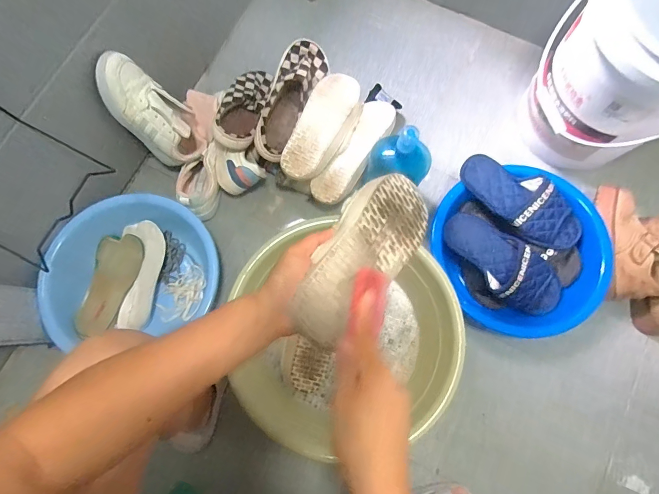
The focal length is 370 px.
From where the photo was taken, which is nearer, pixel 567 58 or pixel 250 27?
pixel 567 58

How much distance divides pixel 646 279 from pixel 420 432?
516mm

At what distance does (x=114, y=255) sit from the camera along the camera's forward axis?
2.545 feet

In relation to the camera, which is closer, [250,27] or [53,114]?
[53,114]

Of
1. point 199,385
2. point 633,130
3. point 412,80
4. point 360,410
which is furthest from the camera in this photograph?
point 412,80

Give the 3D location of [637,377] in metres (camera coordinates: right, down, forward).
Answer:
(0.615, 0.262, 0.743)

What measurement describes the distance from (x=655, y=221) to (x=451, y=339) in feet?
1.745

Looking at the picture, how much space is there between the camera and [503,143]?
87.7cm

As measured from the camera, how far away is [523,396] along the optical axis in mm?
746

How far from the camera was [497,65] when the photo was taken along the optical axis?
919mm

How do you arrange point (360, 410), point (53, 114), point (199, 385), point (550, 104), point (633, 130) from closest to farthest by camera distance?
1. point (360, 410)
2. point (199, 385)
3. point (53, 114)
4. point (633, 130)
5. point (550, 104)

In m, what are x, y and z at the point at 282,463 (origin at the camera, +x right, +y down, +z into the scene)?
(-0.093, 0.434, 0.737)

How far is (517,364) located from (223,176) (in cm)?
73.1

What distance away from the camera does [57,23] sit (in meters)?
0.577

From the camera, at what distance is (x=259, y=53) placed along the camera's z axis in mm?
941

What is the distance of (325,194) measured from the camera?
0.756 metres

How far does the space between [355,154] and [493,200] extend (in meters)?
0.293

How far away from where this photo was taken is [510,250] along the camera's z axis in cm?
72.6

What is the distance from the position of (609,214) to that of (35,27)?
3.405ft

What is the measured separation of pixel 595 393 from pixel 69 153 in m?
1.108

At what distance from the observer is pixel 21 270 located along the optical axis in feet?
2.226

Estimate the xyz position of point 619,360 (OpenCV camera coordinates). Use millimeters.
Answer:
(588, 231, 754)

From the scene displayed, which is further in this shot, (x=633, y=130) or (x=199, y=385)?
(x=633, y=130)
